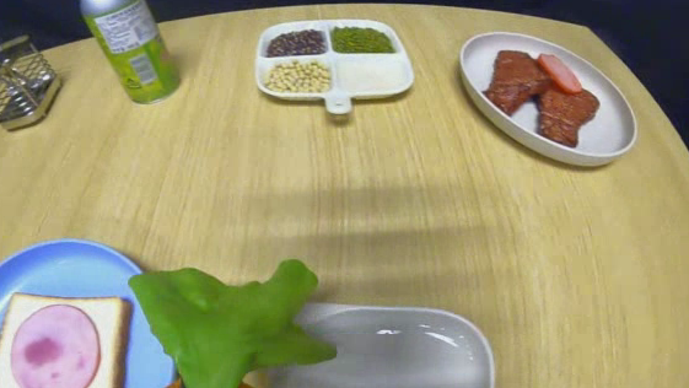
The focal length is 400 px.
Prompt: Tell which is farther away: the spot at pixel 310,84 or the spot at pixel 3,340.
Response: the spot at pixel 310,84

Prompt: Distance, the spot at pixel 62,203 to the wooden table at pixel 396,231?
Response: 31.0 centimetres

